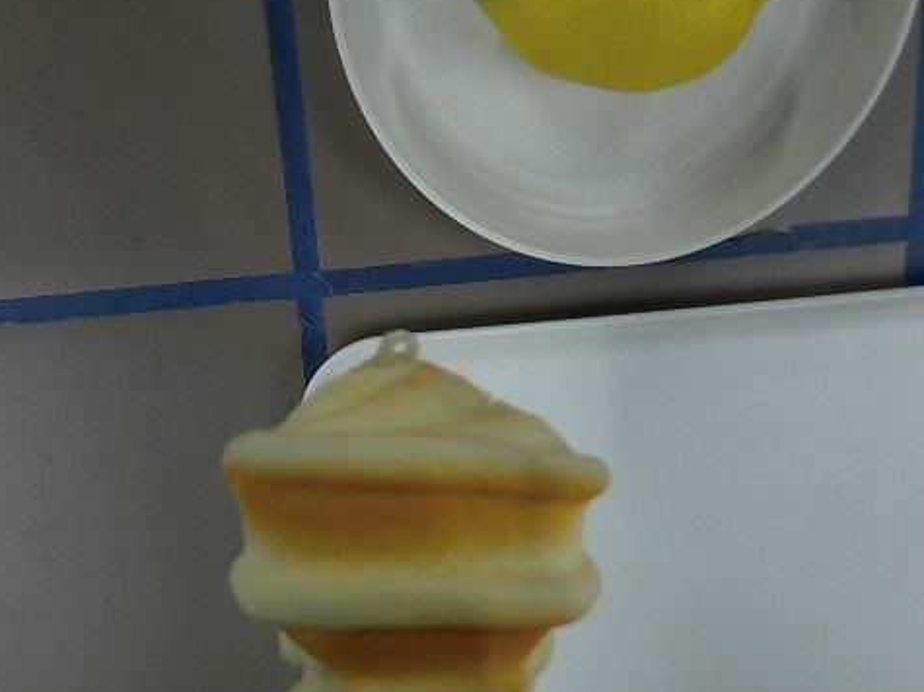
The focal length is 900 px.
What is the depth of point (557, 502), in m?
0.138
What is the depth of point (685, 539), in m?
0.380
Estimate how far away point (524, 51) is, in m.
0.295
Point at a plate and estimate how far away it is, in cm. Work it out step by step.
Position in the image: (563, 172)
Edge pixels: (358, 103), (872, 103)
Size in pixels = 872 - 358 = 514 px
Physical size: about 17.7 cm
Depth = focal length * physical size / size in pixels = 900 * 17.7 / 514 = 31.0 cm
